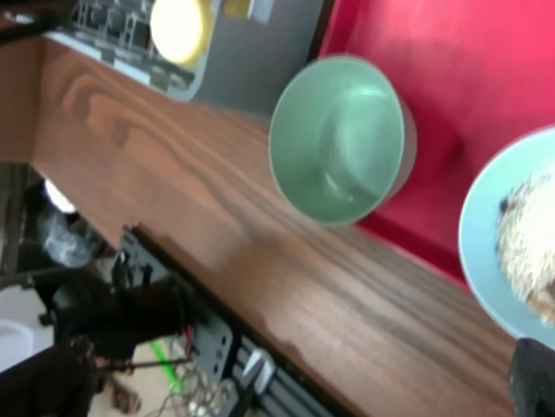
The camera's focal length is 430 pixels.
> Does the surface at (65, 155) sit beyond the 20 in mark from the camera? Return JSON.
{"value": true}
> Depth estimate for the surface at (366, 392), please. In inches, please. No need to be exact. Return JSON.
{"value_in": 14}
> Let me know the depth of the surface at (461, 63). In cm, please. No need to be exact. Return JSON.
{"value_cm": 29}
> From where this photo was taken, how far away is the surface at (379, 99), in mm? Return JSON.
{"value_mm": 321}
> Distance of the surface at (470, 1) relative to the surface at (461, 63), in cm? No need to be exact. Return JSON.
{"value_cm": 4}
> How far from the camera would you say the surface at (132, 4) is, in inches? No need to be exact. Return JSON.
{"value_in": 21}
